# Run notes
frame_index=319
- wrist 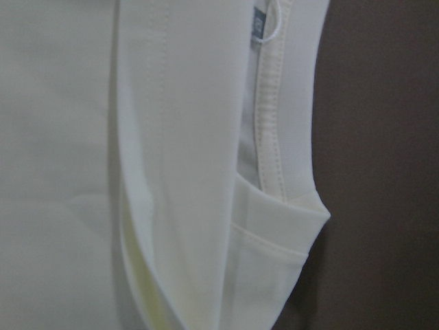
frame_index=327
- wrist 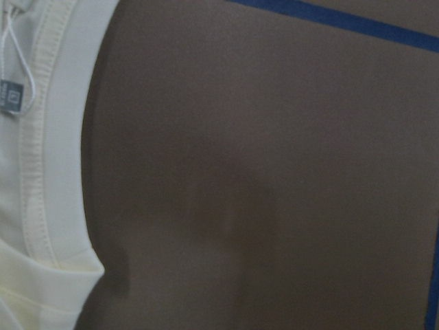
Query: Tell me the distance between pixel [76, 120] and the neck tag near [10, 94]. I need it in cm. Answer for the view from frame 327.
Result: 3.1 centimeters
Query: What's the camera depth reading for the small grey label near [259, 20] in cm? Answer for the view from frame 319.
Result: 14.5 centimeters
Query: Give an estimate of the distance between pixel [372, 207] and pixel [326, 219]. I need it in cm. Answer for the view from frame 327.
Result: 3.4 centimeters
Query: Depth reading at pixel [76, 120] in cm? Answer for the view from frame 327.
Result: 15.9 centimeters
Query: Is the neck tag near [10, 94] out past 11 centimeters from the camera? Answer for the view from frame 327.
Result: Yes
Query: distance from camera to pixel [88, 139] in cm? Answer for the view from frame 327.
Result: 16.2 centimeters
